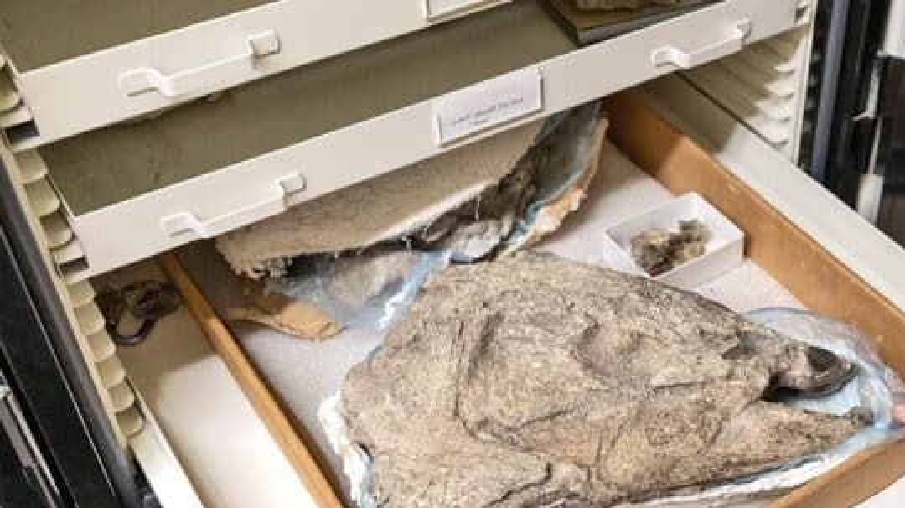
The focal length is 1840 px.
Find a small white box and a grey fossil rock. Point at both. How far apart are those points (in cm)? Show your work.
Small white box: pixel (667, 220), depth ≈ 159.1 cm
Grey fossil rock: pixel (574, 394), depth ≈ 132.3 cm
Difference across the image ≈ 16.3 cm
Depth difference = 159.1 - 132.3 = 26.8 cm
Distance = sqrt(difference across the image^2 + depth difference^2) = sqrt(16.3^2 + 26.8^2) = 31.4 cm
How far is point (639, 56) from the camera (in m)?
1.45
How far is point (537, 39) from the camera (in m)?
1.41
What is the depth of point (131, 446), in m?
1.34
